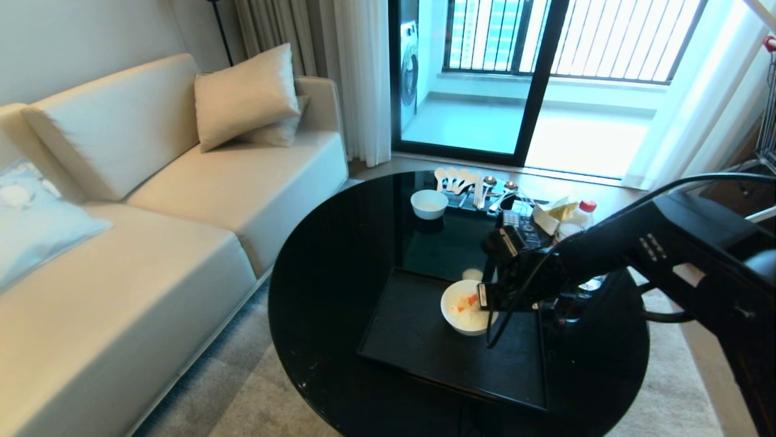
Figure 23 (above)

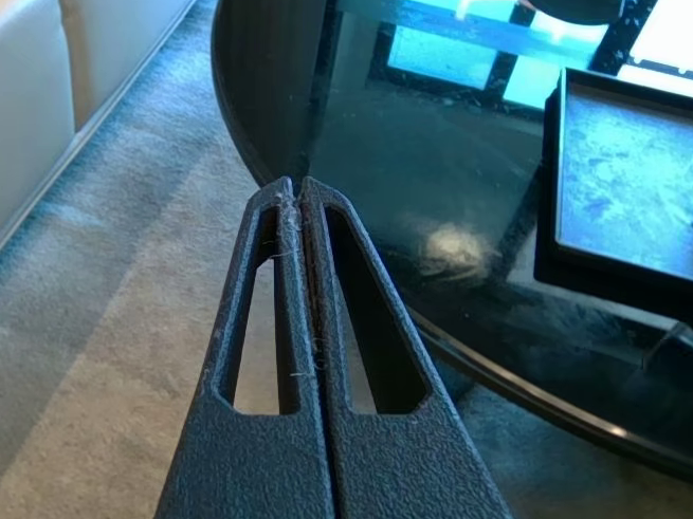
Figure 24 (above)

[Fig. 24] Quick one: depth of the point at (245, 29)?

roughly 0.692m

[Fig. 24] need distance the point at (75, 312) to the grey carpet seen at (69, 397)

roughly 0.140m

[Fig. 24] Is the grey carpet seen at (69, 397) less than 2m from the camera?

yes

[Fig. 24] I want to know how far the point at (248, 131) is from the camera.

roughly 0.587m

